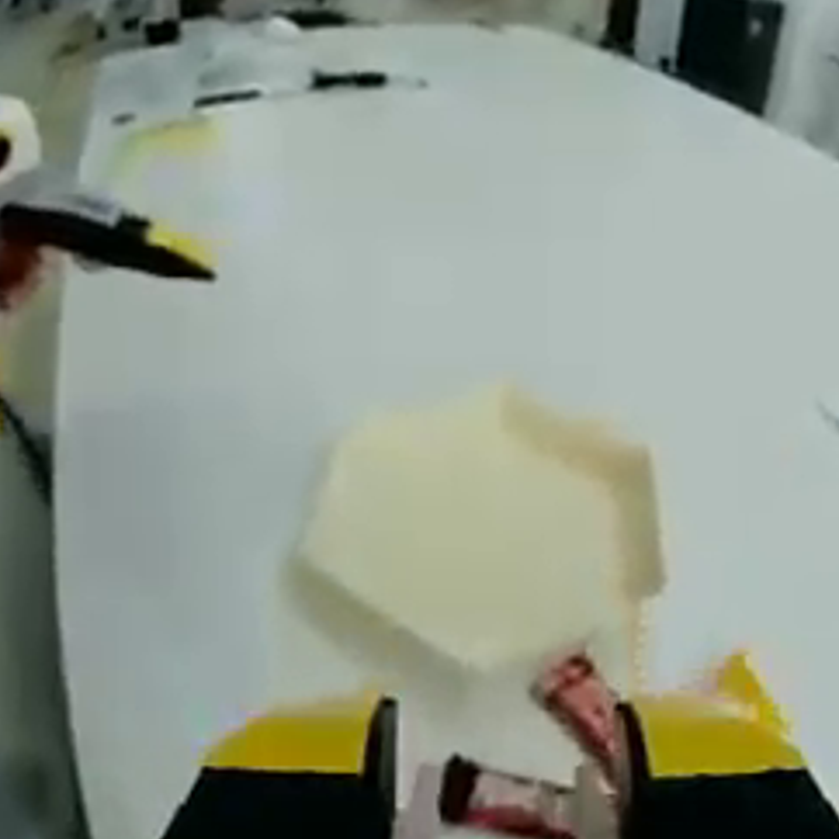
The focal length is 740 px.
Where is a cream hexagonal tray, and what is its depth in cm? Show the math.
Pixel: (490, 525)
Opposite edges: (334, 461), (649, 598)
Apparent size = sqrt((649 - 334)^2 + (598 - 461)^2) = 344 px
Real size: about 20.5 cm
Distance = focal length * real size / apparent size = 740 * 20.5 / 344 = 44.1 cm
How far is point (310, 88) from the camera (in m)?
1.199
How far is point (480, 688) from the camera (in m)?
0.357
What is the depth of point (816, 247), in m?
0.846
